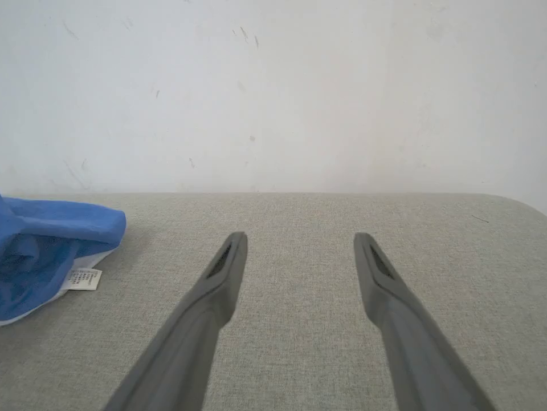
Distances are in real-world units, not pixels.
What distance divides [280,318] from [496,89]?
1.541 feet

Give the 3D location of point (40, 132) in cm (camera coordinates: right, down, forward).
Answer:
(-44.0, -13.8, 56.1)

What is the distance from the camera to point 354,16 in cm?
38.1

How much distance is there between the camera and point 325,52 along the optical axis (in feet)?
1.352

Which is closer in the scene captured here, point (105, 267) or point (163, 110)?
point (105, 267)

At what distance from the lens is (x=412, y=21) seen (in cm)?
37.2

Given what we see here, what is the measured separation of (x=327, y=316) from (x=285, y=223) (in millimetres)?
137

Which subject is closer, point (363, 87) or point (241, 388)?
point (241, 388)

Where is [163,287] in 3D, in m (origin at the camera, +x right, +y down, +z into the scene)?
(-0.094, 0.071, 0.252)

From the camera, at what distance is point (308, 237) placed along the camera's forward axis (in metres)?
0.303

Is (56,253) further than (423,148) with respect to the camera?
No

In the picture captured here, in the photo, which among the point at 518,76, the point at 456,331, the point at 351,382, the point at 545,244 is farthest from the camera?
the point at 518,76

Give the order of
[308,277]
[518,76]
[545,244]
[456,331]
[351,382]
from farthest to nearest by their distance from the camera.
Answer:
[518,76] → [545,244] → [308,277] → [456,331] → [351,382]

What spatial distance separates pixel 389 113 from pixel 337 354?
1.274 ft

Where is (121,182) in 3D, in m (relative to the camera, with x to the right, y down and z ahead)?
(-0.307, -0.045, 0.598)

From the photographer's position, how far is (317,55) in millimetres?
417

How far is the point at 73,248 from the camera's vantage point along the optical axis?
255 millimetres

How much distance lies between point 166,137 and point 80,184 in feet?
0.779

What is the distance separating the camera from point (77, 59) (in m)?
0.473

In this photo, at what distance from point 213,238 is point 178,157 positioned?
11.42 inches

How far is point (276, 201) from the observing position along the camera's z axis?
38.6 cm

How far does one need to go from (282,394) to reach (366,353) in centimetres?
6.1

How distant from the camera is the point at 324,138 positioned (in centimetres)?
48.5
